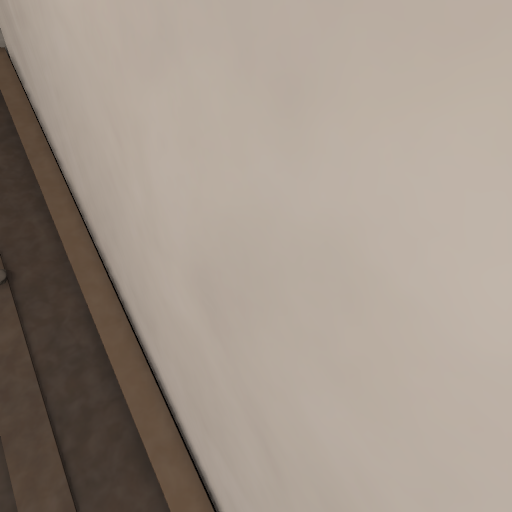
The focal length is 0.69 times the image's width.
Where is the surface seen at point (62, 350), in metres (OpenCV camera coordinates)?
(-0.528, 0.258, 0.975)

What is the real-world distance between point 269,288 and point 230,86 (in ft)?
0.423

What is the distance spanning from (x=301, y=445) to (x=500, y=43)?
287mm

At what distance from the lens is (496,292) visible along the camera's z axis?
0.378ft

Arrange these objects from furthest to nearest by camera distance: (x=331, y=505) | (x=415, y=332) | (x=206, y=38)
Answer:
(x=331, y=505), (x=206, y=38), (x=415, y=332)

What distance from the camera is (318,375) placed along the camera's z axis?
0.229m

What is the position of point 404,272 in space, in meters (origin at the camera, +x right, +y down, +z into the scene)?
(0.060, 0.007, 0.144)

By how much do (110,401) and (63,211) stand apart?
2.079 feet

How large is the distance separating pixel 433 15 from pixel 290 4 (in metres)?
0.067

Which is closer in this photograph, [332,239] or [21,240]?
[332,239]

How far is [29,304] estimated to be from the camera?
1031 mm

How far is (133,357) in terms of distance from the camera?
3.098 ft

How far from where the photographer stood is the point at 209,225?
0.300 m

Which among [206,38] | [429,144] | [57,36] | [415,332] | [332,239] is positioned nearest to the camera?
[429,144]

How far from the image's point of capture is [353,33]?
0.420 feet

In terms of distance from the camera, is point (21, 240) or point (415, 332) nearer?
point (415, 332)

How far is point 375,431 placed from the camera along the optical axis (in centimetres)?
19.6

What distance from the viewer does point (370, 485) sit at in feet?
0.720

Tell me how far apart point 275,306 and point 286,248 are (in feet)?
0.176

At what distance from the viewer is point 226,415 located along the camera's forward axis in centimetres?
46.1

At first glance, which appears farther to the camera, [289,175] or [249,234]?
[249,234]

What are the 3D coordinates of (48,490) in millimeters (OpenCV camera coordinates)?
(-458, 517, 789)

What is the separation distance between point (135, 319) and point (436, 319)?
89.7 centimetres
